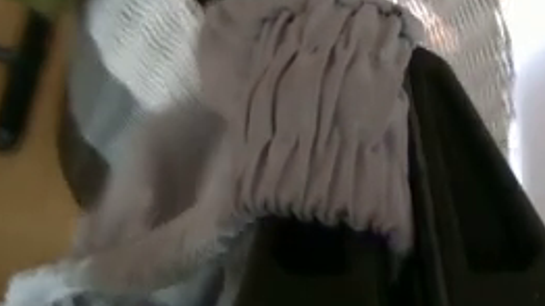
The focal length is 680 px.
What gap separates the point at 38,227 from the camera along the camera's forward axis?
0.886 meters

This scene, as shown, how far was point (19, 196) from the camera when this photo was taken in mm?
891

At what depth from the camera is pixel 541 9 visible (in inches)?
44.80

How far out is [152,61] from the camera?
581 millimetres

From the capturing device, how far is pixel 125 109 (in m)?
0.680

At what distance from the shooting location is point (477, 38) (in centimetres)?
67.1

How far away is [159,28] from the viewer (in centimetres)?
54.9

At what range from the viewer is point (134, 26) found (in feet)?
1.819

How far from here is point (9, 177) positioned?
2.935ft
